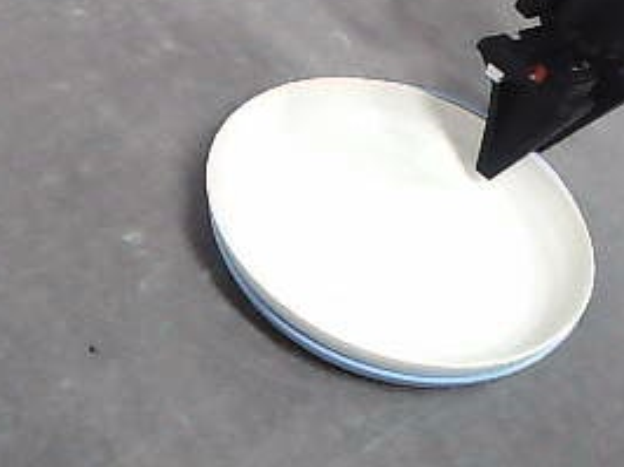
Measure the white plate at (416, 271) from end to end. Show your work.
Actual size ≈ 19.8 cm
Edges: (212, 149), (579, 318)
Apparent size = √((579 − 212)² + (318 − 149)²) = 404 px
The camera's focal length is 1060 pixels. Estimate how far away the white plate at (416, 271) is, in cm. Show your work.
Depth = focal length × actual size / apparent size = 1060 × 19.8 / 404 = 52.0 cm
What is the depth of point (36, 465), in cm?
44.0
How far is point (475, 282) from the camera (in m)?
0.540
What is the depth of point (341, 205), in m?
0.560
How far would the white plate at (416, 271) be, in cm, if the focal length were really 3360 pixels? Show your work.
Depth = focal length × actual size / apparent size = 3360 × 19.8 / 404 = 164.7 cm
